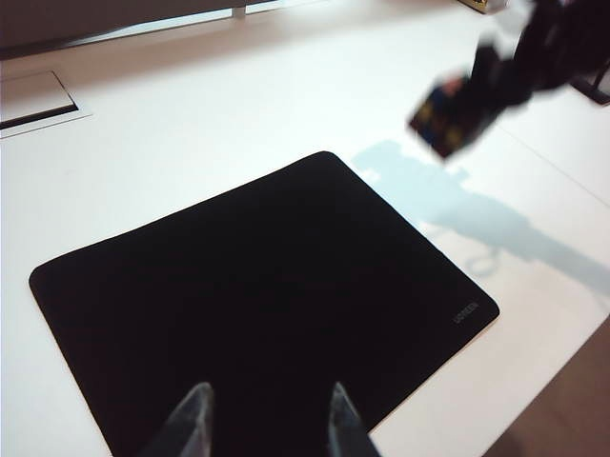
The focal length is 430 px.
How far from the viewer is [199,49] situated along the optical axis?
2.172 feet

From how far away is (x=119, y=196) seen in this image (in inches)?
18.15

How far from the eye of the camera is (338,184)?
528mm

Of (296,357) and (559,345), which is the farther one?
(559,345)

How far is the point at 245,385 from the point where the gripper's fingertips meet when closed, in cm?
28.2

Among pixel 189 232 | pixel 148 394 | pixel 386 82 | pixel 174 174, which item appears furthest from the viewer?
pixel 386 82

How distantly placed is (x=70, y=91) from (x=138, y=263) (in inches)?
11.29

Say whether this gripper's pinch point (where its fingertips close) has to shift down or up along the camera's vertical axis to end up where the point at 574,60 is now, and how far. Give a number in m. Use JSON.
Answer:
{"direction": "up", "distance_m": 0.161}

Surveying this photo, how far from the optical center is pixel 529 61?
0.319 meters

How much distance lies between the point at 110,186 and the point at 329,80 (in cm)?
36.7

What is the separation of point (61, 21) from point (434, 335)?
23.76 inches

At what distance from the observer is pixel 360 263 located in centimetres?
45.7

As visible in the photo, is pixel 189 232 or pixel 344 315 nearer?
pixel 344 315

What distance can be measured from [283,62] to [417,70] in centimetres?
23.1

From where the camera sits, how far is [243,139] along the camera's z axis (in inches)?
21.75

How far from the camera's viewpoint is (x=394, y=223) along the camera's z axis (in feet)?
1.646

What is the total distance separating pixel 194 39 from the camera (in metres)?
0.677

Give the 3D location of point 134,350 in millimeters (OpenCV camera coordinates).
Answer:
(-148, 101, 361)

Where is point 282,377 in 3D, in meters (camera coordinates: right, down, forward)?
(-0.026, 0.126, 0.367)

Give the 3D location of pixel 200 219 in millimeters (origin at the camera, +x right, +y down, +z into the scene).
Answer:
(-119, -11, 458)

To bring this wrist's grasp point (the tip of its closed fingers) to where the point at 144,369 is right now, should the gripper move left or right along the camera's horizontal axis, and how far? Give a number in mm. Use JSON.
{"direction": "left", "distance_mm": 128}

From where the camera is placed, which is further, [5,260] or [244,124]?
[244,124]

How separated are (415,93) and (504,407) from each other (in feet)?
1.577

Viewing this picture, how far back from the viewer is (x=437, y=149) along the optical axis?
0.399 m

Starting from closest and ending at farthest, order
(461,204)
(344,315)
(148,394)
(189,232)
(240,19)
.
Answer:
1. (148,394)
2. (344,315)
3. (189,232)
4. (461,204)
5. (240,19)

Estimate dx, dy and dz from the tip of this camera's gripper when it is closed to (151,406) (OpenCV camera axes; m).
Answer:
(-0.116, 0.099, 0.242)

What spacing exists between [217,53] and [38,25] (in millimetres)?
234
